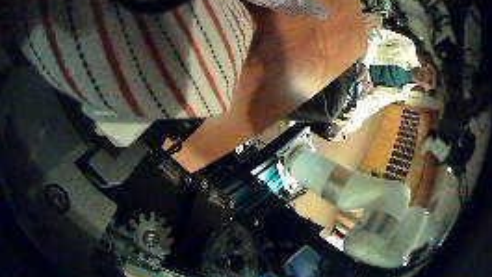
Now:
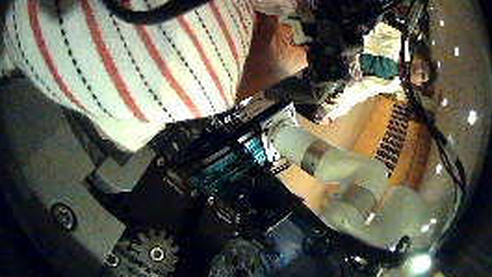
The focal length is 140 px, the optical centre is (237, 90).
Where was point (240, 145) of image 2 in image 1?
[254, 177]
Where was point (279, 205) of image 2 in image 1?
[296, 235]
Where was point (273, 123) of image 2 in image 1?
[290, 150]
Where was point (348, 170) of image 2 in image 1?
[371, 197]
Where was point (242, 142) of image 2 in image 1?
[256, 173]
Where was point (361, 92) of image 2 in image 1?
[373, 104]
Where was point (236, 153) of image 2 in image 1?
[250, 185]
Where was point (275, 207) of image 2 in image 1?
[292, 237]
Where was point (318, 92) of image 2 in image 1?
[331, 110]
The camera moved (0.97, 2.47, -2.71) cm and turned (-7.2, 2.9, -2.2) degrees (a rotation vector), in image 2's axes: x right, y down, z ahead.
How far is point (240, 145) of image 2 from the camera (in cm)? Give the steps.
Match in image 1: (254, 177)
Lens distortion: too large to triangulate
Estimated depth ≈ 36.1 cm
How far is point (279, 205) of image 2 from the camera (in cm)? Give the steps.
Match in image 1: (296, 235)
Lens distortion: too large to triangulate
Estimated depth ≈ 32.7 cm
